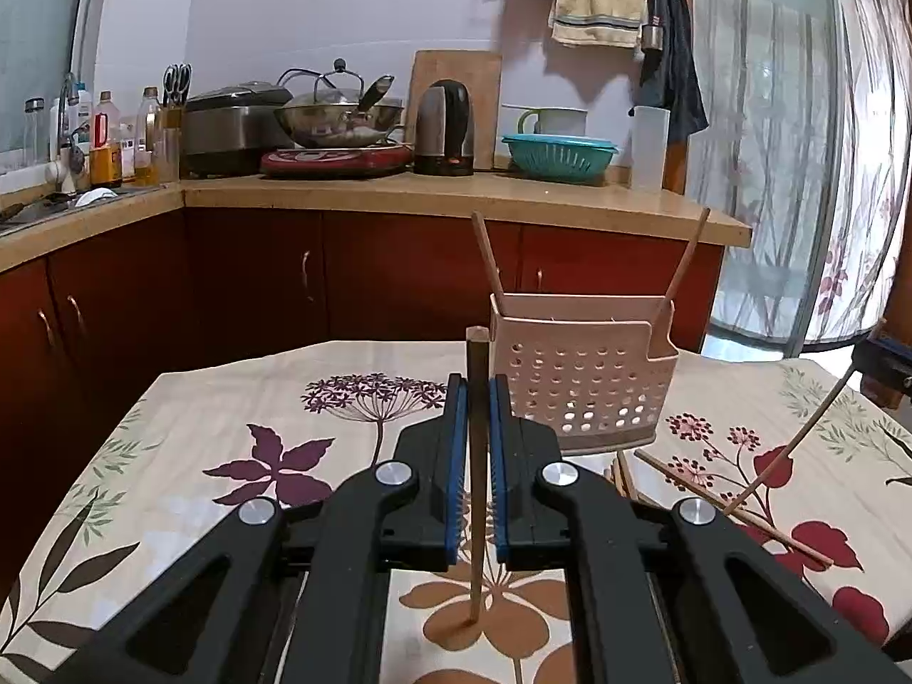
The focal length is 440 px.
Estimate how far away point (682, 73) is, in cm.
100.3
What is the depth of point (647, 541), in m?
0.061
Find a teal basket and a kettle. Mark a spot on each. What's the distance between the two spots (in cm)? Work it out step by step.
Teal basket: at (543, 156), depth ≈ 98.4 cm
Kettle: at (444, 121), depth ≈ 95.5 cm
Difference in the image plane ≈ 24.0 cm
Depth difference = 98.4 - 95.5 = 2.9 cm
Straight-line distance = sqrt(difference in the image plane^2 + depth difference^2) = sqrt(24.0^2 + 2.9^2) = 24.2 cm
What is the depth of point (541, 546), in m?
0.062
